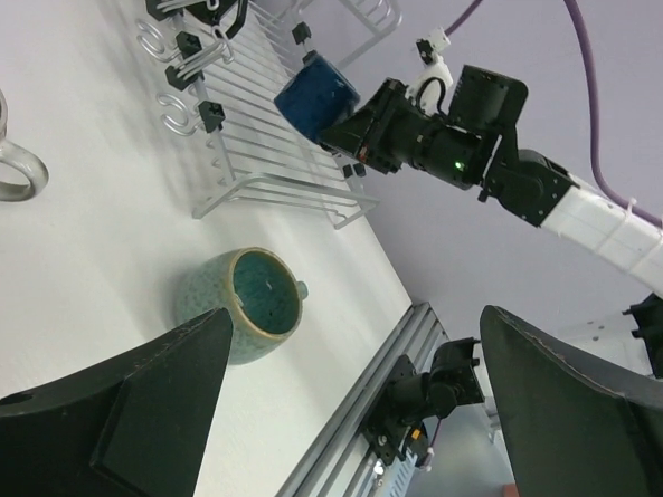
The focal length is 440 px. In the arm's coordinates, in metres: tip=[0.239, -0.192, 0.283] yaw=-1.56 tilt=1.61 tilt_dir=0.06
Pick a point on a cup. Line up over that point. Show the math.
Cup: pixel (249, 283)
Spot straight below the gripper: (32, 477)
Offset right in the image ≈ 0.099 m
Offset up in the image ≈ 0.206 m
Image right, in the arm's axes = (cos(yaw), sin(yaw)) = (cos(-1.56), sin(-1.56)) = (0.011, -1.000)
Image up, in the arm's axes = (-sin(yaw), cos(yaw)) = (1.000, 0.011)
Move = offset right · image right + offset up · image up = 0.099 · (0.011, -1.000) + 0.206 · (1.000, 0.011) = (0.207, -0.097) m
Target = tip + move = (0.239, -0.192) + (0.207, -0.097) = (0.446, -0.289) m
Distance to move = √(0.207² + (-0.097)²) = 0.229 m
Lined up to begin with (within 0.02 m)? 0.229 ≥ 0.02, so no
